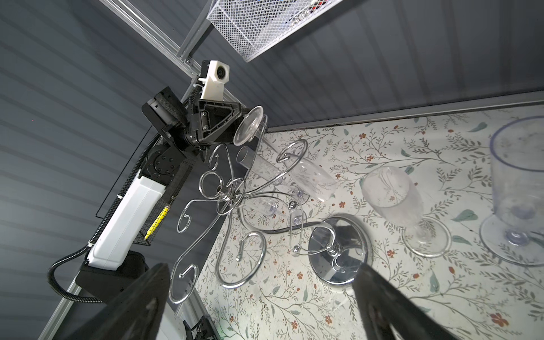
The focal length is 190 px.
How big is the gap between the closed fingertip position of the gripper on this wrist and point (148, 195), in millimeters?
345

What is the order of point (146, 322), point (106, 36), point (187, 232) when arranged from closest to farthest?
point (146, 322) < point (106, 36) < point (187, 232)

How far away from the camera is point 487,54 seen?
0.33 m

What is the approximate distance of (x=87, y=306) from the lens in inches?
25.05

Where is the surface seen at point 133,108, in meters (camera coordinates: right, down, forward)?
(-0.457, -0.189, 0.676)

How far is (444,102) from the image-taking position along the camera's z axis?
44.1 cm

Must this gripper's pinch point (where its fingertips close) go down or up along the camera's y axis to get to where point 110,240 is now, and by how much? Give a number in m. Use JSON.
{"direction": "down", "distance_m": 0.076}

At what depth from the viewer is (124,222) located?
0.35 m

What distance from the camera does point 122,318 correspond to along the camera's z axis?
2.39 inches

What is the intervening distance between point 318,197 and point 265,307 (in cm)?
31.6

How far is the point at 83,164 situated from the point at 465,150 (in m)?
0.99

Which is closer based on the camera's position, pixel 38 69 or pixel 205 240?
pixel 38 69

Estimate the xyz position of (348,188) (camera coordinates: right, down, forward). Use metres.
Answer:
(0.226, 0.056, 0.498)

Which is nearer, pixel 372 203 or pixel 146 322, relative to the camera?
pixel 146 322

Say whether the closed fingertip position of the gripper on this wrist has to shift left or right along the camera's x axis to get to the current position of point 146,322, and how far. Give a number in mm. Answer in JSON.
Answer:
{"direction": "left", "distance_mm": 46}

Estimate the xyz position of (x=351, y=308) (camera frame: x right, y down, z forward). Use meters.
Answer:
(0.178, 0.266, 0.378)

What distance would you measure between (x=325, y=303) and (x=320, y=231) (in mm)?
143

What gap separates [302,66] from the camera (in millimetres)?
533

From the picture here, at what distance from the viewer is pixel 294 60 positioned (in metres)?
0.53

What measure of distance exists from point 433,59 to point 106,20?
2.998 ft

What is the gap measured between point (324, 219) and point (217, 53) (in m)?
0.60

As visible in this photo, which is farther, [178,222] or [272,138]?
[272,138]

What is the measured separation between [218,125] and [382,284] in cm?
27.5

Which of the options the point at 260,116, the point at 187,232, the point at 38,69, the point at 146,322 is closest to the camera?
the point at 146,322

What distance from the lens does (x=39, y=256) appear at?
22.28 inches

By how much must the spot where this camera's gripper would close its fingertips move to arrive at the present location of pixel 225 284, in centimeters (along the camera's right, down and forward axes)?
(-11.5, 30.9, 52.0)

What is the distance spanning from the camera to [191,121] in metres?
0.33
